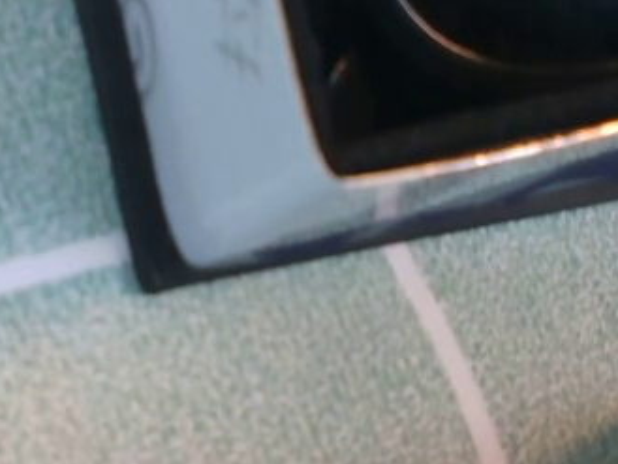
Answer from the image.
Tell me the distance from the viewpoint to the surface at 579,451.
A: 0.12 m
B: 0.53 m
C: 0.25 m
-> A
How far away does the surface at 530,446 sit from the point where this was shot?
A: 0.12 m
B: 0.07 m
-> A
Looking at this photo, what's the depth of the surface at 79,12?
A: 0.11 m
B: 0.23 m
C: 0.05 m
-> A
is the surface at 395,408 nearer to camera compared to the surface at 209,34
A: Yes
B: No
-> B
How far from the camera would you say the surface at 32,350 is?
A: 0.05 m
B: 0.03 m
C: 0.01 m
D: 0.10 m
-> D
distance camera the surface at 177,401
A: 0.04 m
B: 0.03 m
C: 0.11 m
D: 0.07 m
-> C
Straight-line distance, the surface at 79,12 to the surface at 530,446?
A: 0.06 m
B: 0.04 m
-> A
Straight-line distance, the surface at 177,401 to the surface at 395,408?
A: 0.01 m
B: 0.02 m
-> B
